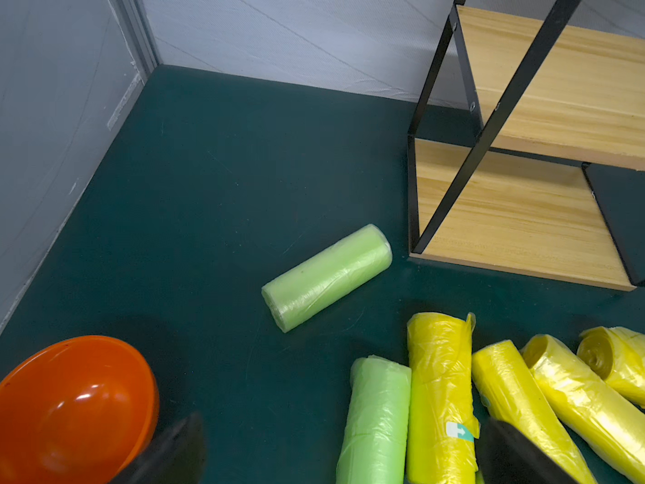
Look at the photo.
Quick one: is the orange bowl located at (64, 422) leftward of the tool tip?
yes
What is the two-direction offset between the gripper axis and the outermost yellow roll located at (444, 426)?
7.9 cm to the right / 12.8 cm down
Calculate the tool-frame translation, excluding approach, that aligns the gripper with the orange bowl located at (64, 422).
21.8 cm to the left / 12.2 cm down
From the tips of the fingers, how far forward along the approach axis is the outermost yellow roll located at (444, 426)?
10.0 cm
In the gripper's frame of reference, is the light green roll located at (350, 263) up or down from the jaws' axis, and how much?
5.2 cm down
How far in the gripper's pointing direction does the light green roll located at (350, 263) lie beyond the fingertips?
21.8 cm
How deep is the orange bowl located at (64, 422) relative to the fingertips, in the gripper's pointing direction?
9.8 cm
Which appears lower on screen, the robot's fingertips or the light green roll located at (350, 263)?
the robot's fingertips
